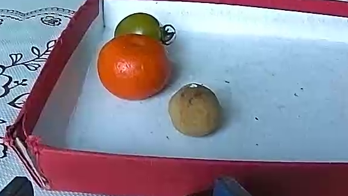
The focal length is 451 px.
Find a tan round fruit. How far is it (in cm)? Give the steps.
Position in the image: (193, 109)
Endpoints: (186, 84), (203, 136)
Size in the image = √((203 − 186)² + (136 − 84)²) = 55 px
Real size ≈ 2.9 cm
Depth = focal length × real size ÷ size in the image = 451 × 2.9 ÷ 55 = 23.8 cm
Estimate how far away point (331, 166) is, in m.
0.179
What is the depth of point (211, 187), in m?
0.188
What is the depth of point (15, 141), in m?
0.194
